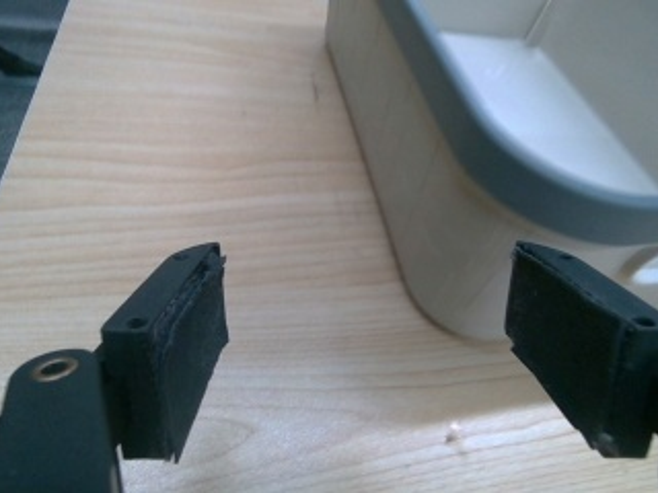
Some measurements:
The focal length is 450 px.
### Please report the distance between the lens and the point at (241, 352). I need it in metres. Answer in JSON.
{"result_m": 0.161}

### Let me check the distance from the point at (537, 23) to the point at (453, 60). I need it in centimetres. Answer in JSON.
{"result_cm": 26.0}

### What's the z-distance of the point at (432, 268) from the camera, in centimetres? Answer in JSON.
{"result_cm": 16.5}

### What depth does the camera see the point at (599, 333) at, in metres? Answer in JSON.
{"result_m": 0.073}

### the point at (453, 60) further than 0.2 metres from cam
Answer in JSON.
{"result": false}

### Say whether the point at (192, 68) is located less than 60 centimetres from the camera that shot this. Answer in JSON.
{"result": true}

